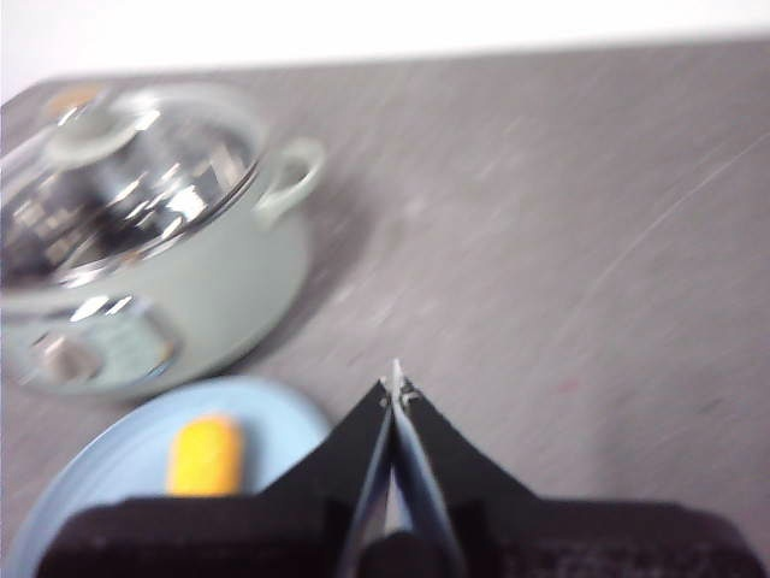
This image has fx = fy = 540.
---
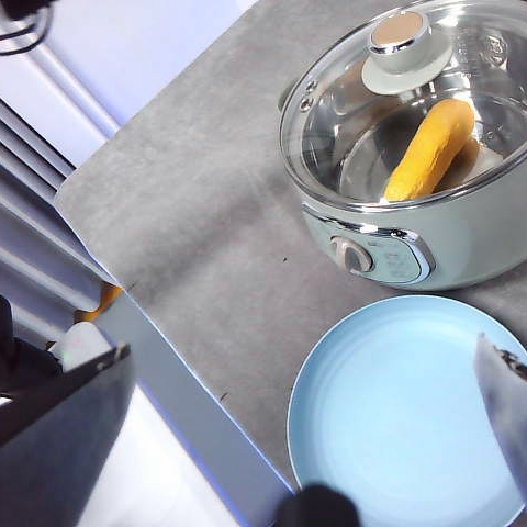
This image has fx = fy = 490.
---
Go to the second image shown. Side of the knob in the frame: right.
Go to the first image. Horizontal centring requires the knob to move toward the right.
